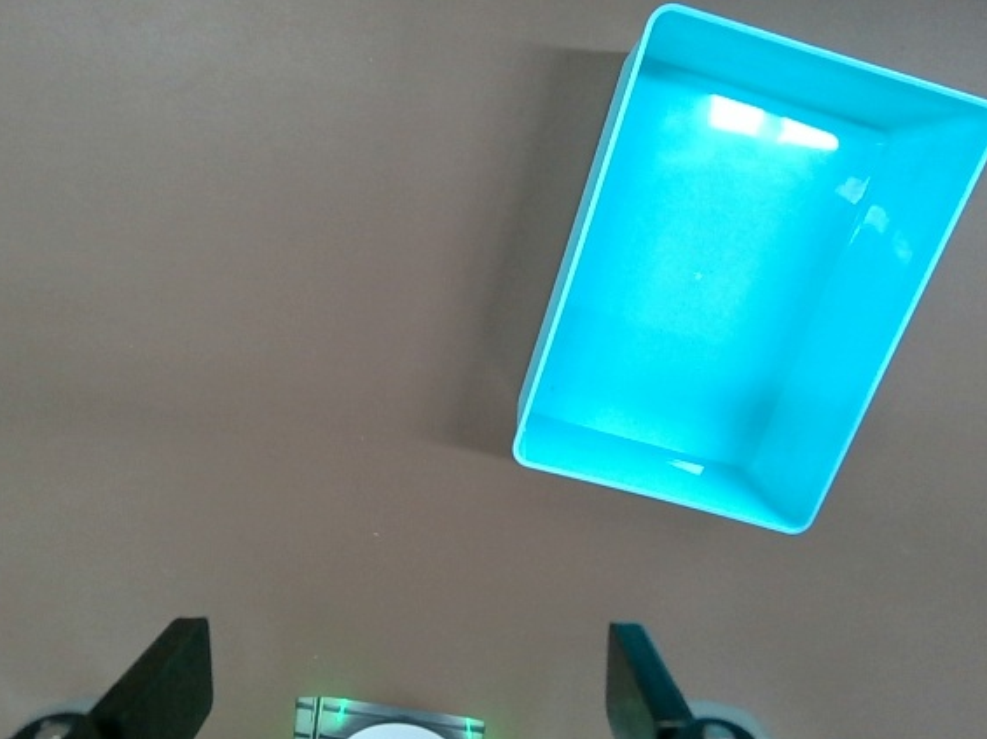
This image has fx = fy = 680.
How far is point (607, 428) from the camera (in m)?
0.600
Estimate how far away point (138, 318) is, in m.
0.576
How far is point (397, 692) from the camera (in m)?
0.687
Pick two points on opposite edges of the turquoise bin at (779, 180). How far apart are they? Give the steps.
Real size ≈ 32.1 cm
Opposite edges: (683, 504), (826, 50)
Apparent size = sqrt((826 - 683)^2 + (504 - 50)^2) = 476 px
